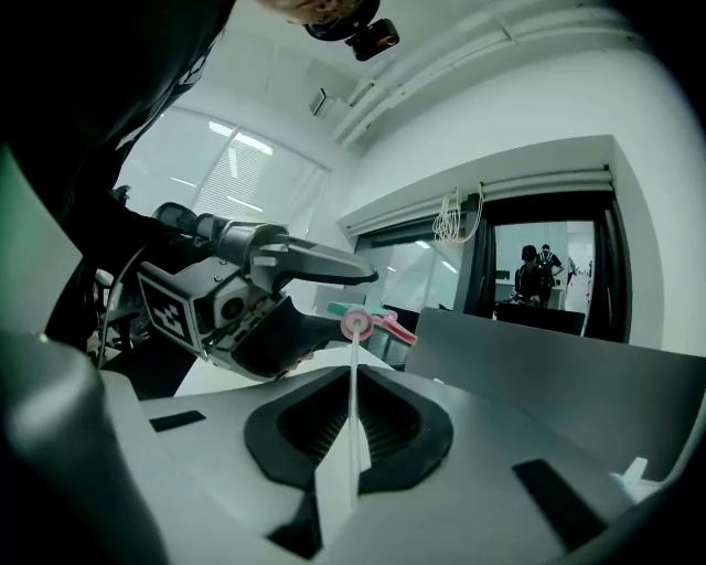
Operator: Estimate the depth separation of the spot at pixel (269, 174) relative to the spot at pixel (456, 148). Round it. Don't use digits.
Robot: Twenty-nine inches
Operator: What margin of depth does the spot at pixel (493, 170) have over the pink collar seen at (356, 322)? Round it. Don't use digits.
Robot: Eighteen inches
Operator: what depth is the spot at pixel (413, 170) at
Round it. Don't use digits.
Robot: Thirty-eight inches
